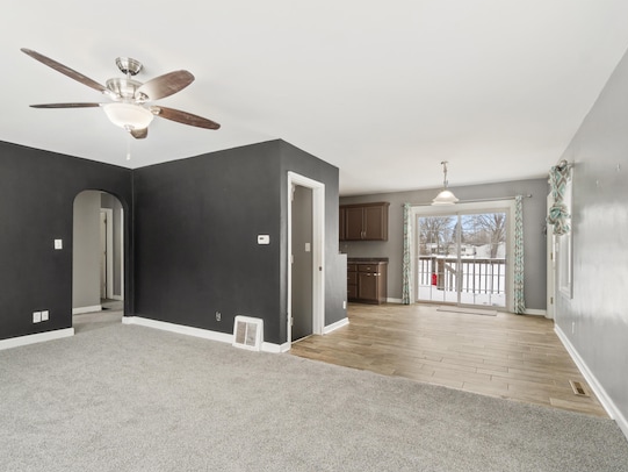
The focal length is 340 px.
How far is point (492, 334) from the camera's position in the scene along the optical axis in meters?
4.91

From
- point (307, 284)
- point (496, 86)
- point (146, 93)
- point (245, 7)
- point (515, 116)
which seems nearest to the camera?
point (245, 7)

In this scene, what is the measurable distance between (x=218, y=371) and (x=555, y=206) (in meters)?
4.15

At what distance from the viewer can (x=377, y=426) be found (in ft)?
7.57

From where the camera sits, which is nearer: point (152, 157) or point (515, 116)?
point (515, 116)

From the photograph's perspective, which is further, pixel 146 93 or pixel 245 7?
pixel 146 93

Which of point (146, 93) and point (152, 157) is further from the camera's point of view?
point (152, 157)

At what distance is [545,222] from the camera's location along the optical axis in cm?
626

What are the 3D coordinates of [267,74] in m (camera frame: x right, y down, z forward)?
(-0.34, -1.18, 2.51)

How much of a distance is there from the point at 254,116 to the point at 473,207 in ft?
17.5

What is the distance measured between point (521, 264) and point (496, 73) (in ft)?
16.1

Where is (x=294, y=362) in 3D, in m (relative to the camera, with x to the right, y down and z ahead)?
(-0.21, 1.33, 3.58)

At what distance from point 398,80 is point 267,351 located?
3088 mm

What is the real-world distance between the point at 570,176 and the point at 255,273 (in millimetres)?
3780

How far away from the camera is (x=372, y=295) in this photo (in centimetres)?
744

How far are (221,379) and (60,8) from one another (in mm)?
2869

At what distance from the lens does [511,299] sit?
6575 millimetres

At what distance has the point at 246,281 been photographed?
4209 millimetres

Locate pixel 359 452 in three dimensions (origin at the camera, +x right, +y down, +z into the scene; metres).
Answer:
(0.27, 1.28, 2.00)

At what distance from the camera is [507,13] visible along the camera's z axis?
1.89 meters

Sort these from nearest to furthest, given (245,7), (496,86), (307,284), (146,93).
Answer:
1. (245,7)
2. (146,93)
3. (496,86)
4. (307,284)

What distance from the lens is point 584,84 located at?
270cm

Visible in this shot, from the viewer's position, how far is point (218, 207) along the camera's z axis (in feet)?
14.7
